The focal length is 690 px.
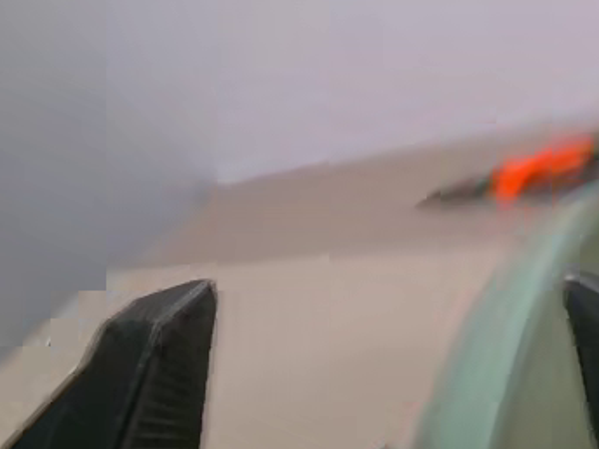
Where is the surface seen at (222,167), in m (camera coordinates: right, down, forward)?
(-0.095, -0.069, 0.863)

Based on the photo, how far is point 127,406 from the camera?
2.60 inches

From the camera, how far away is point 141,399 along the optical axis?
0.222 ft

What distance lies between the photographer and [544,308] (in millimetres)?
106

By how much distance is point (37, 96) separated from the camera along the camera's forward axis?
937 millimetres

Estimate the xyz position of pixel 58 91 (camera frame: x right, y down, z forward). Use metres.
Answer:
(-0.315, -0.174, 0.917)

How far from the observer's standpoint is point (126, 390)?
6.8cm

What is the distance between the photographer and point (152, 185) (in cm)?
93.3

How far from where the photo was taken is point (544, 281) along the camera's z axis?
106 mm

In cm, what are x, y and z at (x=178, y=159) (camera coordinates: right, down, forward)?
(-15.3, -8.2, 88.8)

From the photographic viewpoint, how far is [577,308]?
0.309 feet

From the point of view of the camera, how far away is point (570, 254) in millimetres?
113
